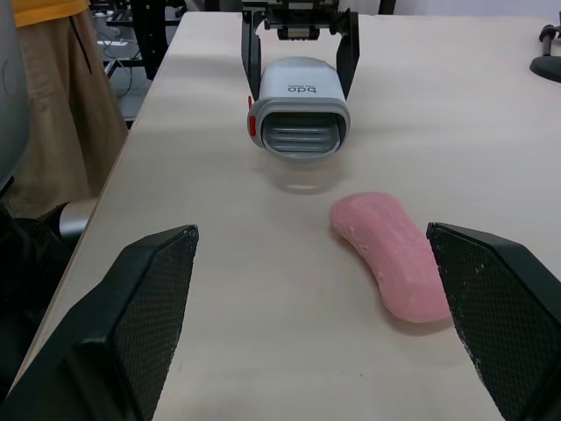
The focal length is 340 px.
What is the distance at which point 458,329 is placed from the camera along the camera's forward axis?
3.41 inches

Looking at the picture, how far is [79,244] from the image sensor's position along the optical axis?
193 millimetres

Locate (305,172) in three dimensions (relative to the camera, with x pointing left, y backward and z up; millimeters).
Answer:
(-17, -250, 30)

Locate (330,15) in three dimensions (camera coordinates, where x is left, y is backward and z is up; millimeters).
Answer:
(-36, -256, 150)

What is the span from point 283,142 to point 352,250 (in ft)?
0.289

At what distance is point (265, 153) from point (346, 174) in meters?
0.066

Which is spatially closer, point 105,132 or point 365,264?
point 365,264

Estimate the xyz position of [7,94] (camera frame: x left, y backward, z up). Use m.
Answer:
(0.175, -0.215, 0.076)

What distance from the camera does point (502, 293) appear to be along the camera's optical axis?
6.8cm

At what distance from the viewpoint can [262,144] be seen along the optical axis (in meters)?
0.234

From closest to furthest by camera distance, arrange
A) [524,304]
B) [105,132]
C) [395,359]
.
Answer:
1. [524,304]
2. [395,359]
3. [105,132]

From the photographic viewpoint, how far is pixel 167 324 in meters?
0.078

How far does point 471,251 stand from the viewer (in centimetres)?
8.0

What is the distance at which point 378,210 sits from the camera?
0.612ft

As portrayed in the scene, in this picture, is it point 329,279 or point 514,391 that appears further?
point 329,279

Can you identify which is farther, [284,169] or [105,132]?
[105,132]

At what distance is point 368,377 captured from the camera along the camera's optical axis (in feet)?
0.441

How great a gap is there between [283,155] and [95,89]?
71.9 centimetres

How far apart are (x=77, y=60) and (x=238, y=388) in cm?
82.4

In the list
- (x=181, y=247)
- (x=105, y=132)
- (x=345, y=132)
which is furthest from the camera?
(x=105, y=132)

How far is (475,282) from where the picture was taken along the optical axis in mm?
78

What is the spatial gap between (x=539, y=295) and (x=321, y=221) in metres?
0.153

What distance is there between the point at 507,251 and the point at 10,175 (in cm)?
27.3
